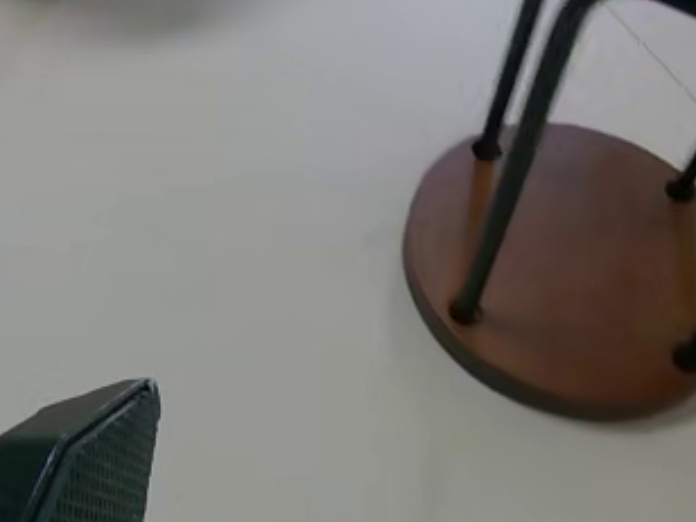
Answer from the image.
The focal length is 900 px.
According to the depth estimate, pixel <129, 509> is 9 centimetres from the camera.
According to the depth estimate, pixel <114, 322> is 23 centimetres from the camera.
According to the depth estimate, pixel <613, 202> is 27 centimetres from the camera.
